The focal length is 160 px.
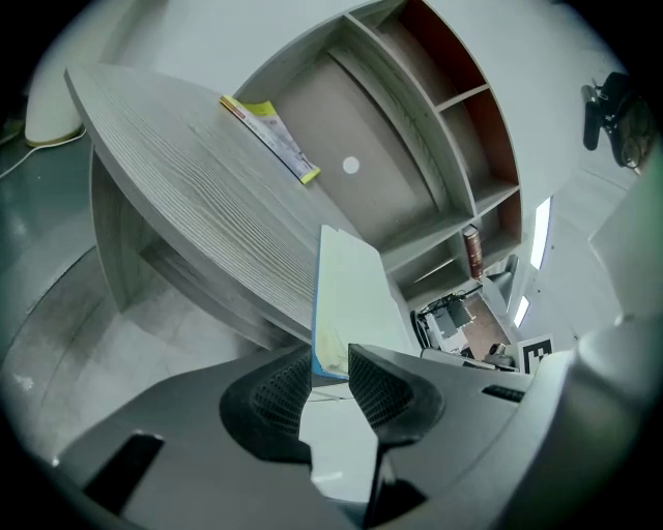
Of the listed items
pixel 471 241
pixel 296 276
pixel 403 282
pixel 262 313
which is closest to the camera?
pixel 262 313

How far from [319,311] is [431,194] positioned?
0.54m

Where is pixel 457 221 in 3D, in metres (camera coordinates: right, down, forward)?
(0.386, -0.138, 0.392)

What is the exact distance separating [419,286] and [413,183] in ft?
1.41

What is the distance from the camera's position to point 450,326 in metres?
1.93

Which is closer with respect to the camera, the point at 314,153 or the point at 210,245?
the point at 210,245

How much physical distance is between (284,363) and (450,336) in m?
2.70

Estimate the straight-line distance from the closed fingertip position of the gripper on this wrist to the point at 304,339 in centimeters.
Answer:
2.9

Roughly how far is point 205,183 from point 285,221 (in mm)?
84

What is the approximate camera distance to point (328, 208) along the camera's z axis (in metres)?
0.36

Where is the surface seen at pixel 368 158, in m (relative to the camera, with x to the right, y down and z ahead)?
(0.111, -0.321, 0.407)

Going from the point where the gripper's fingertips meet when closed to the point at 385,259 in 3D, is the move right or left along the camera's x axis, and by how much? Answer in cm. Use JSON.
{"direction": "right", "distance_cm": 17.9}

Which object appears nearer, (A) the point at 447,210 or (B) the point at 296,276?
(B) the point at 296,276

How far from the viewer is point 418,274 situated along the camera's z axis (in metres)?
0.66

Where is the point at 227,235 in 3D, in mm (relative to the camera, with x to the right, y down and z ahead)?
(-66, -19, 88)

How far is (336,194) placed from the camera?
47.5 centimetres

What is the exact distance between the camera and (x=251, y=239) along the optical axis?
0.10 metres

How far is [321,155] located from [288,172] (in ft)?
0.70

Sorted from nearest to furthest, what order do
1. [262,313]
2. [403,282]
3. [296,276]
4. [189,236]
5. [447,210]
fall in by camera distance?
[189,236]
[262,313]
[296,276]
[447,210]
[403,282]

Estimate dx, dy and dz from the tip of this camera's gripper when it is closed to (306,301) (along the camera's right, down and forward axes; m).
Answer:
(-0.027, -0.026, 0.008)

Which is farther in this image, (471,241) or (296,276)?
(471,241)

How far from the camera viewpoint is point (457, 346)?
174.9 centimetres

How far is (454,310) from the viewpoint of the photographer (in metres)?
2.05

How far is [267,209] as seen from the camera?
142 mm

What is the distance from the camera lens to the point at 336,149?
396 millimetres

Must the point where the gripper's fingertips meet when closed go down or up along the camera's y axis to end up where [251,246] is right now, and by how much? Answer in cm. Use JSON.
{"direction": "up", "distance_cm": 6.7}

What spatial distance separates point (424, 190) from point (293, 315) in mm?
555
